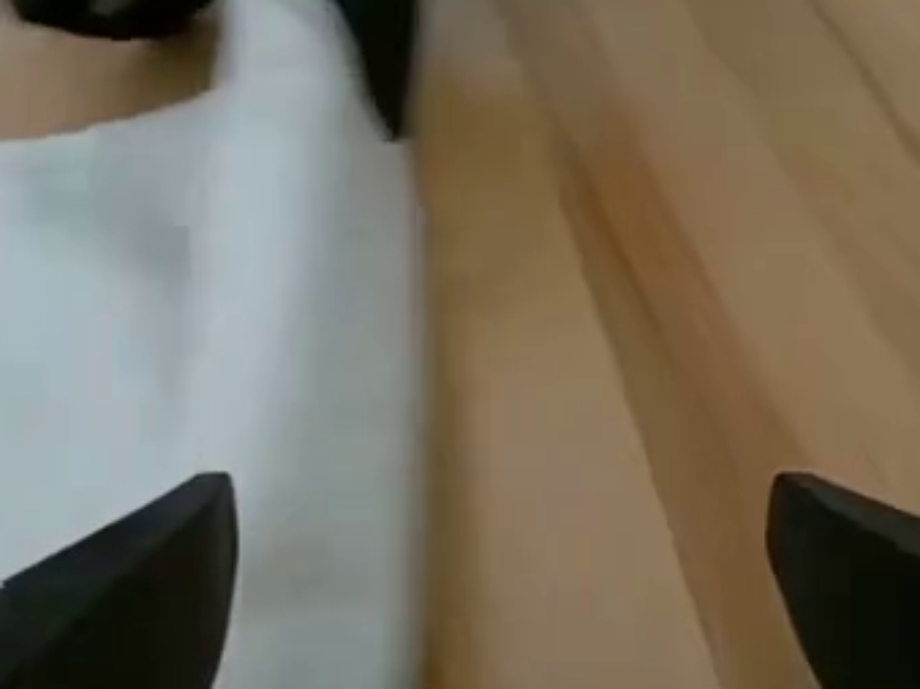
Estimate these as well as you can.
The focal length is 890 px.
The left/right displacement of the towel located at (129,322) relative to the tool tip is 8.7 centimetres left.
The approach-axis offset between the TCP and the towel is 12.2 centimetres.
